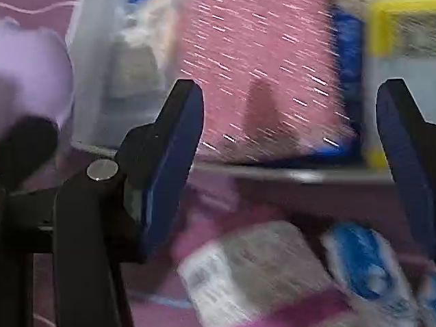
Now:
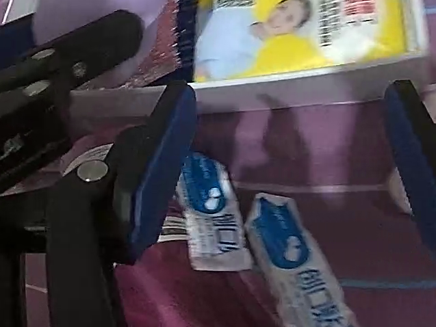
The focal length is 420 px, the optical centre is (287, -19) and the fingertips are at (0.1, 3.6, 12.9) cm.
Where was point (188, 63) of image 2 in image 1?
[355, 128]
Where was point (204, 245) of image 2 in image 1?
out of view
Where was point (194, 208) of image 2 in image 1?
[359, 295]
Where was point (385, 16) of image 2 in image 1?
out of view
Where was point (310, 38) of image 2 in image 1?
out of view
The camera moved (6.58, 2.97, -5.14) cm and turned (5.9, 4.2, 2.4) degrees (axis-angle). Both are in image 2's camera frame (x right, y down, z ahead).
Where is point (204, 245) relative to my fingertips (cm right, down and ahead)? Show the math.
In image 1: out of view, so can't triangulate
Depth by eye ~ 14.2 cm
Right of the camera ~ -3.3 cm
Down from the camera ~ 10.6 cm
From the fingertips = (right, down, depth) - fingertips = (-3.3, 10.6, 14.2) - (0.1, 3.6, 12.9) = (-3.4, 7.0, 1.3) cm
Between the fingers? no
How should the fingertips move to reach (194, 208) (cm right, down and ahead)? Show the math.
In image 1: (359, 295)
Lens distortion: too large to triangulate
Depth by eye ~ 16.4 cm
Right of the camera ~ -4.1 cm
Down from the camera ~ 10.1 cm
From the fingertips = (right, down, depth) - fingertips = (-4.1, 10.1, 16.4) - (0.1, 3.6, 12.9) = (-4.2, 6.5, 3.5) cm
Between the fingers? no
